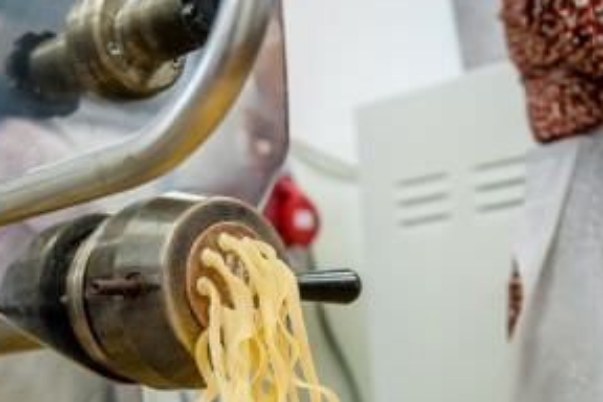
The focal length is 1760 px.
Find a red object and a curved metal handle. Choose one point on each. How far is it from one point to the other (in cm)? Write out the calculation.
Red object: pixel (292, 212), depth ≈ 170.8 cm
Curved metal handle: pixel (214, 57), depth ≈ 93.7 cm
Difference in the image plane ≈ 4.4 cm
Depth difference = 170.8 - 93.7 = 77.1 cm
Straight-line distance = √(difference in the image plane² + depth difference²) = √(4.4² + 77.1²) = 77.2 cm
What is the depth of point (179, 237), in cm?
101.9
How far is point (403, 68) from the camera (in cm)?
200.3
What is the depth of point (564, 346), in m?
1.410
